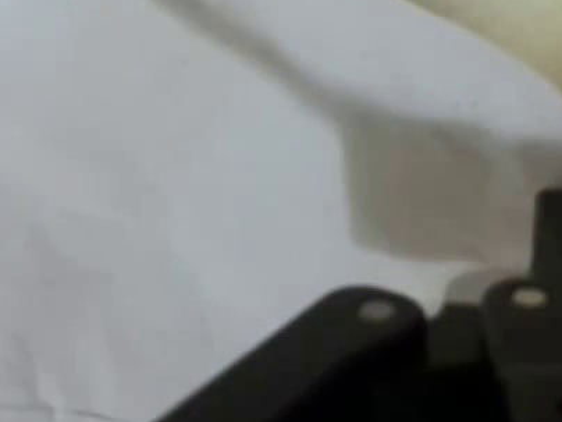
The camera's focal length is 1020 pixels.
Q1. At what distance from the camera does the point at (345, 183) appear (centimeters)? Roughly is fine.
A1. 22 centimeters.

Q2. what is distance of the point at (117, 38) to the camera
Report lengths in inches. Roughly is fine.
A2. 8 inches.

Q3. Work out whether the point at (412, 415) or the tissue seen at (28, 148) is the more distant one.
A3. The tissue seen at (28, 148).

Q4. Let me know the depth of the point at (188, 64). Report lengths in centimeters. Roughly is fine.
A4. 21 centimeters.

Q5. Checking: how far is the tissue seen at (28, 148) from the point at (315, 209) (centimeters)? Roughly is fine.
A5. 6 centimeters.

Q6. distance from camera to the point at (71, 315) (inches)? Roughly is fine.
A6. 8 inches.

